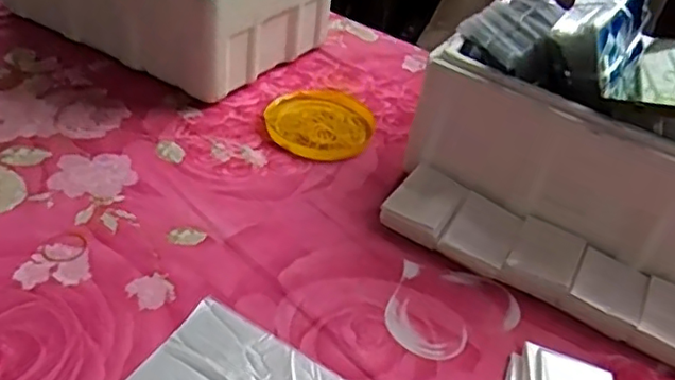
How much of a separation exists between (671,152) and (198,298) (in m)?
0.43

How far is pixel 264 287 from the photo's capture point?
1.945ft

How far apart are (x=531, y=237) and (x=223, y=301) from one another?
0.31 metres

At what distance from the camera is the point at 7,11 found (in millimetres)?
918

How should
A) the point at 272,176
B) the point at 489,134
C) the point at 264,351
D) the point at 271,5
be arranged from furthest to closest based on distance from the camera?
the point at 271,5, the point at 272,176, the point at 489,134, the point at 264,351

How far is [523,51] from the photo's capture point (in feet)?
2.02

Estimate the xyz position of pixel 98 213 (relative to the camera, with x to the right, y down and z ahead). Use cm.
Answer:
(-23.5, 2.3, 63.8)

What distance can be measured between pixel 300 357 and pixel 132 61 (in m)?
0.51

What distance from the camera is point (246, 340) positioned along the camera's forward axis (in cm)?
54.5

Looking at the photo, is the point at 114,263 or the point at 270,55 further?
the point at 270,55

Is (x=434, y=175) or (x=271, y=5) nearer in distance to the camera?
(x=434, y=175)

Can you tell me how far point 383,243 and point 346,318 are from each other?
107 millimetres

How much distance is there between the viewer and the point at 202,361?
522mm

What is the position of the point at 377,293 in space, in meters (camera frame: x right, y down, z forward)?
(0.037, 0.096, 0.601)

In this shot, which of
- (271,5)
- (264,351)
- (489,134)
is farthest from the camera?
(271,5)

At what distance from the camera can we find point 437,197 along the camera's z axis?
66.9cm

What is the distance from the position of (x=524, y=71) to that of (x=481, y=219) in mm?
151

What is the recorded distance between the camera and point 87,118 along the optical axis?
0.75m

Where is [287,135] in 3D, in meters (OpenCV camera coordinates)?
(-0.060, -0.065, 0.774)

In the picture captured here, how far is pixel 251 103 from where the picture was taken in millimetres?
819

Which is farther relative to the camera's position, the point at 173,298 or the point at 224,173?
the point at 224,173

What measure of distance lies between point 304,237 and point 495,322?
0.20 metres

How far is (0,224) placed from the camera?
2.003ft
